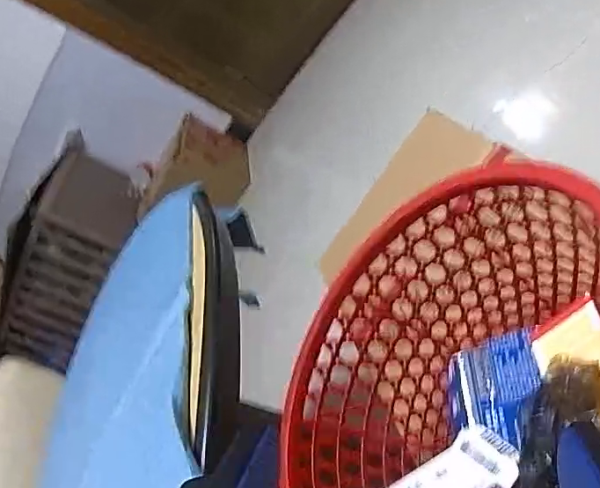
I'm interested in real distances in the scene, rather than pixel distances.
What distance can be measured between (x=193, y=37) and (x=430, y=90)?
1497 mm

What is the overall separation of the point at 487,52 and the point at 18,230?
77.68 inches

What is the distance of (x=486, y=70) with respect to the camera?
1.326m

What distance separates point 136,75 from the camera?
2582mm

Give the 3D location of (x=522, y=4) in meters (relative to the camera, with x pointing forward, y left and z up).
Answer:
(1.318, -0.588, 0.684)

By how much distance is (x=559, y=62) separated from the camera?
1.099 m

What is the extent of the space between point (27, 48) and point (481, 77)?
7.307 ft

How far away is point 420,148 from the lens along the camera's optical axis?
0.569 m

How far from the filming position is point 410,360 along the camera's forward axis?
1.145 feet

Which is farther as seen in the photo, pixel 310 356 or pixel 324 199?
pixel 324 199

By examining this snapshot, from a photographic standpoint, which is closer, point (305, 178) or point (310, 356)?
point (310, 356)

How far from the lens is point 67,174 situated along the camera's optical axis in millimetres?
2438

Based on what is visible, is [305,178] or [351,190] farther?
[305,178]

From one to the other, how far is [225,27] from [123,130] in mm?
743

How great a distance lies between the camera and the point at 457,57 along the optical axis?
148.6cm

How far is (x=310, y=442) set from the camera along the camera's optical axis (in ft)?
1.040

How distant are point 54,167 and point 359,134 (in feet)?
5.043

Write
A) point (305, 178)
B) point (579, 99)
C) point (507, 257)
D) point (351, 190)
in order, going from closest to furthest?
point (507, 257), point (579, 99), point (351, 190), point (305, 178)

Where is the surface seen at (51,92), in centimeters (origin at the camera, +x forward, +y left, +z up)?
(253.3, 131.8, 78.0)

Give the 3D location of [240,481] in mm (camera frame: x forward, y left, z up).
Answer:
(93, 12, -43)

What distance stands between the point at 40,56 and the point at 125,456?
2.569 m

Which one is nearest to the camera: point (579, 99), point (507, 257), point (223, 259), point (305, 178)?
point (507, 257)

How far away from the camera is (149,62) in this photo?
2.542m
